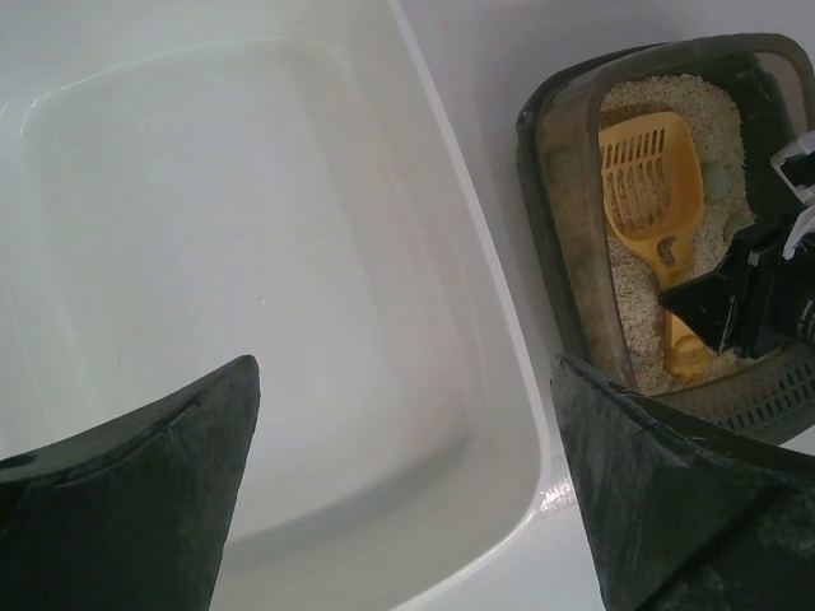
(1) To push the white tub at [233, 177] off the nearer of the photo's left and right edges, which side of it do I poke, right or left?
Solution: right
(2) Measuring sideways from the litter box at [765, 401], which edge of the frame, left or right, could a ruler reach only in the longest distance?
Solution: left
